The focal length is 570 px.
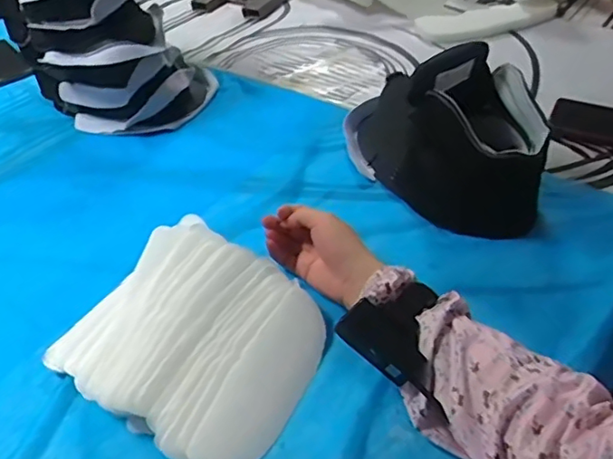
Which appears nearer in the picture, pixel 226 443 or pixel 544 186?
pixel 226 443

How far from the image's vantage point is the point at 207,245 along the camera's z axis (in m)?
0.551

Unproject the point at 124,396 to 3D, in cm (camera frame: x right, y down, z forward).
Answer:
(-14.4, 13.2, 45.2)

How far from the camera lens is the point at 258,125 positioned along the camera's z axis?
2.615 ft

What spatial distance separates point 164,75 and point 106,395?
0.478 meters

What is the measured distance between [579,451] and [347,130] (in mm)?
485

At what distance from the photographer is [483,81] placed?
24.08 inches

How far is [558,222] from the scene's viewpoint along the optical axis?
605 mm

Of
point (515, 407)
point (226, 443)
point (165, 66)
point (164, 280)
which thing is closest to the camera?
point (515, 407)

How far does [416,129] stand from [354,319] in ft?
0.846

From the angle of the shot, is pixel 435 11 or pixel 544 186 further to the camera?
pixel 435 11

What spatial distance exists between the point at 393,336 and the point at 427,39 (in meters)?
0.618

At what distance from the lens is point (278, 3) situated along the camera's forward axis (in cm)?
107.5

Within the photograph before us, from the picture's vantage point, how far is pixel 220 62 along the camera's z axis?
3.101ft

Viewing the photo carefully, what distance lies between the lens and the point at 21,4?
736 millimetres

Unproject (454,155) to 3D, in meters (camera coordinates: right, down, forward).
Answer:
(0.150, -0.075, 0.574)

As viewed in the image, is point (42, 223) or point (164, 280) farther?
point (42, 223)

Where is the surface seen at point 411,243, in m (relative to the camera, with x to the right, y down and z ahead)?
(0.111, 0.014, 0.605)

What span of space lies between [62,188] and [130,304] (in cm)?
28.2

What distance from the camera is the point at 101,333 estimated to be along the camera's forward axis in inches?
20.09

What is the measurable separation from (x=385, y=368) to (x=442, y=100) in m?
0.271

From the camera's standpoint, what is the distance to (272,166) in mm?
732

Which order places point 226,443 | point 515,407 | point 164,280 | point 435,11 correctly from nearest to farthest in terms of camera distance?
point 515,407
point 226,443
point 164,280
point 435,11
